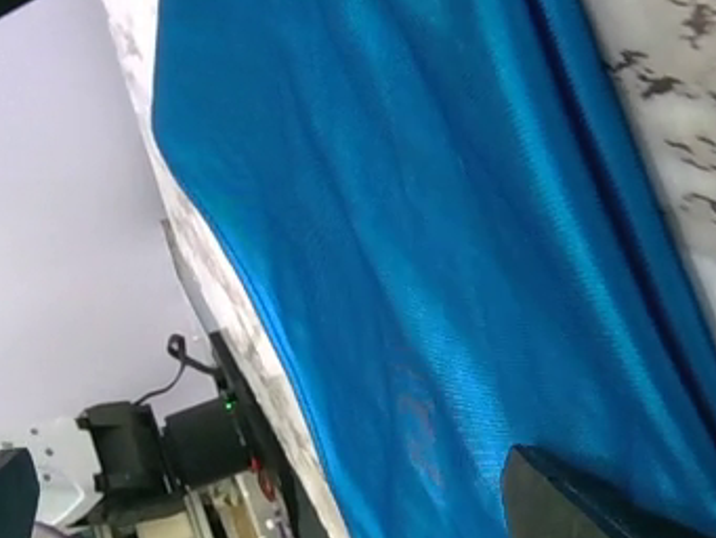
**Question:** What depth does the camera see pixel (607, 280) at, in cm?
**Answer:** 10.1

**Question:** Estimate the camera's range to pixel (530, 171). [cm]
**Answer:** 11.1

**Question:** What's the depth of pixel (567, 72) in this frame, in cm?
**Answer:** 10.0

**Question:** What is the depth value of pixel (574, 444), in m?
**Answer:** 0.125

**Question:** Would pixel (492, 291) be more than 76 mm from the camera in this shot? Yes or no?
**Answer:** Yes.

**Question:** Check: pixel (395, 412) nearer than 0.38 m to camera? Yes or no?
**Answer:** Yes.

